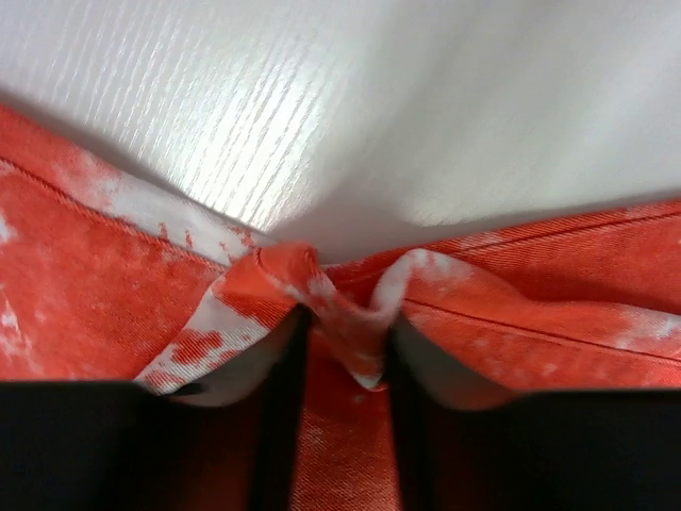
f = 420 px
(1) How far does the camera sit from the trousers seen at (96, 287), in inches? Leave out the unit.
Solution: 5.9
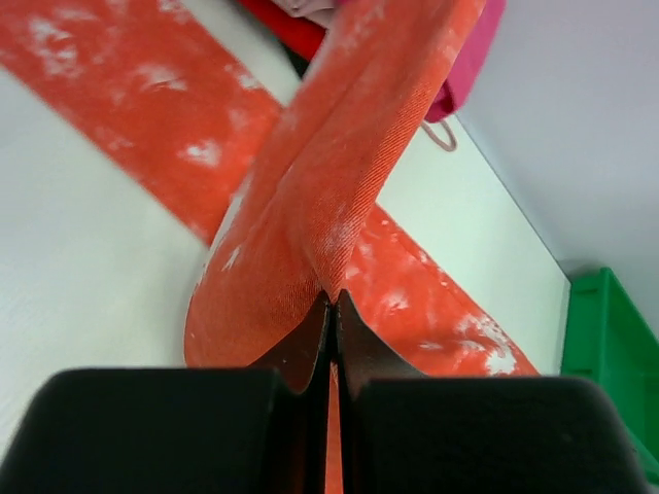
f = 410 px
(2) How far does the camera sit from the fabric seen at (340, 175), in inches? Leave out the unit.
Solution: 6.4
